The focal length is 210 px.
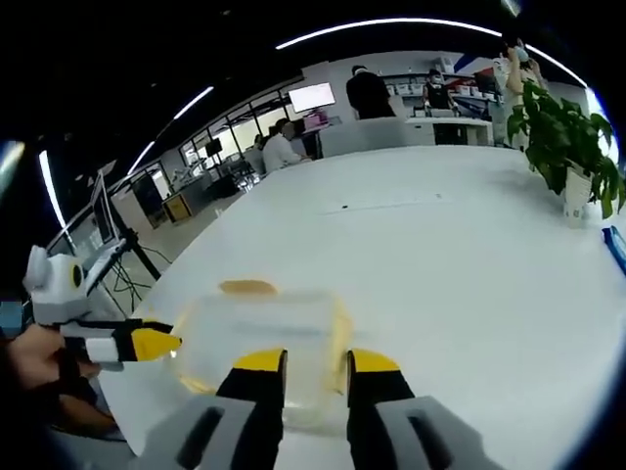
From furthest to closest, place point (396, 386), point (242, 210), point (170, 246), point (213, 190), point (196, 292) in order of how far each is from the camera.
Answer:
point (213, 190), point (170, 246), point (242, 210), point (196, 292), point (396, 386)

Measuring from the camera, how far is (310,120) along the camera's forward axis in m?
2.560

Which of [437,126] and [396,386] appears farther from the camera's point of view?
[437,126]

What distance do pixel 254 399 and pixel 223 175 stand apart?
5.218m

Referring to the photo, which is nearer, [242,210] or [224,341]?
[224,341]

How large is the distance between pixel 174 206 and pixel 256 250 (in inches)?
191.63

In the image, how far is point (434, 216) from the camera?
1.037 feet

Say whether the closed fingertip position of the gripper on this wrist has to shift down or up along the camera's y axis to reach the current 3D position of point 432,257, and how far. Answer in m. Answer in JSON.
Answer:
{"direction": "up", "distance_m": 0.045}

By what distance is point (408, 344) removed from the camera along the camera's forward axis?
173mm

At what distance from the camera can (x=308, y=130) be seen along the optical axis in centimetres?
266.2

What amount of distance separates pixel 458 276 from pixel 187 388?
37.4 centimetres

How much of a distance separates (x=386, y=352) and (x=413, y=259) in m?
0.137

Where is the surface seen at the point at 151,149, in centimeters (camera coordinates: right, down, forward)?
(-460.7, -281.2, 387.7)

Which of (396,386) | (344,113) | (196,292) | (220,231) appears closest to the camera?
(396,386)

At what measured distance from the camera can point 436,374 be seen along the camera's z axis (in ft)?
0.448

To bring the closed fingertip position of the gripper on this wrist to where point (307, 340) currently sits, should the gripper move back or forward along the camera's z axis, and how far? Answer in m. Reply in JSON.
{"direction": "forward", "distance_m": 0.066}

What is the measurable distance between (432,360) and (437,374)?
0.016 metres

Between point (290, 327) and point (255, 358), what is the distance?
0.406ft

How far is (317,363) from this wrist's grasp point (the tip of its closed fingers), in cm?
6.8

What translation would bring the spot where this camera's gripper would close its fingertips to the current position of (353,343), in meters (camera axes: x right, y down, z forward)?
(0.028, 0.041, 0.066)

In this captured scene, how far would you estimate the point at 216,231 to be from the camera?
57.5 centimetres

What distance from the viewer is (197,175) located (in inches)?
169.83

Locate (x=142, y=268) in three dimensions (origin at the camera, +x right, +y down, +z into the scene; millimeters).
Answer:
(-2909, 327, 2548)

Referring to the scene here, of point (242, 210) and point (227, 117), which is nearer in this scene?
point (242, 210)

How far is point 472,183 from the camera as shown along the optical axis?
0.366m

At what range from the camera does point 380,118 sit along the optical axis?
78.4 centimetres

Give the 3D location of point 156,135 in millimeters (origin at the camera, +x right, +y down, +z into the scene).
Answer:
(-3952, -2845, 3396)
